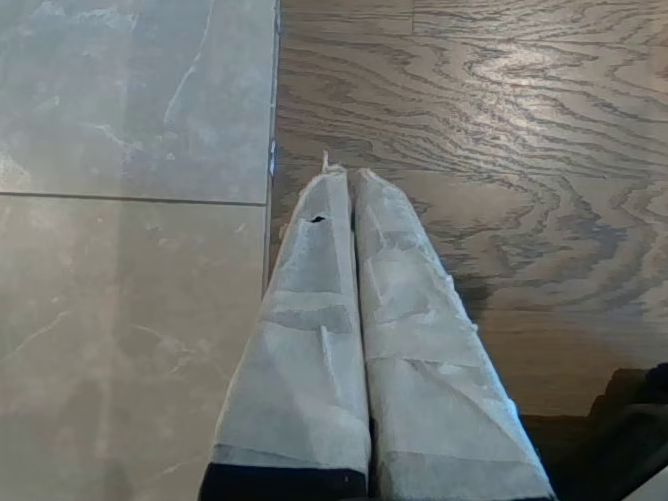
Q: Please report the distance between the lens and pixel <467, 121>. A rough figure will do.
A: ~57 centimeters
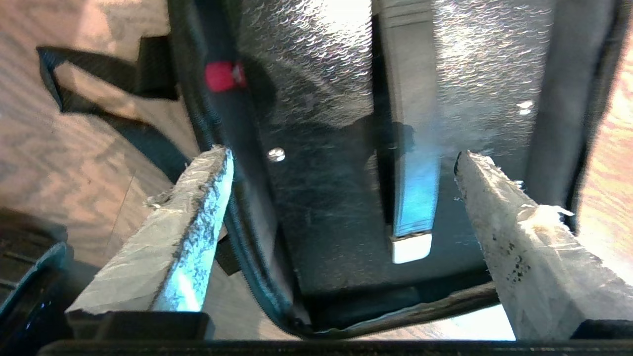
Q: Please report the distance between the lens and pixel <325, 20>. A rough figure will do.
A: ~15 centimeters
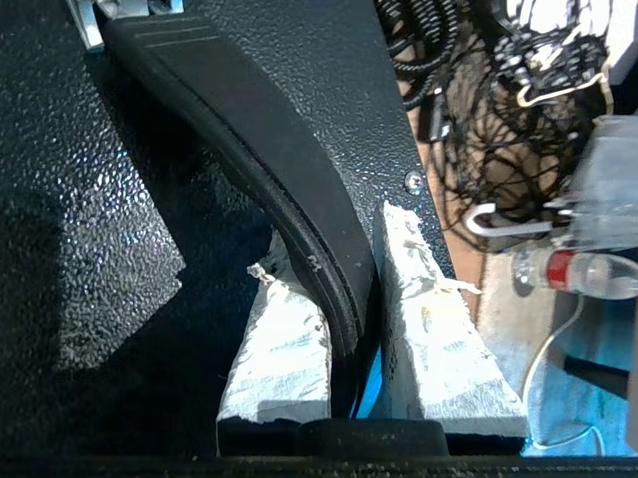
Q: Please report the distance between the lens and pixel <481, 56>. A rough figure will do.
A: ~67 centimeters
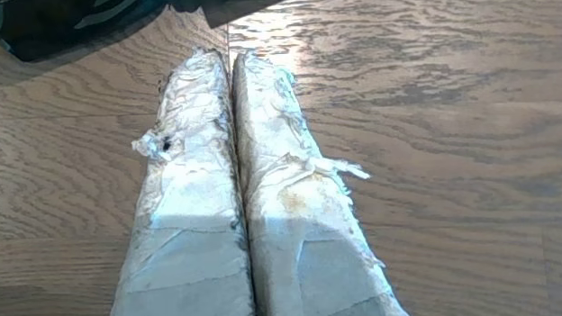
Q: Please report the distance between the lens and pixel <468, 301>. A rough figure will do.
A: ~64 centimeters
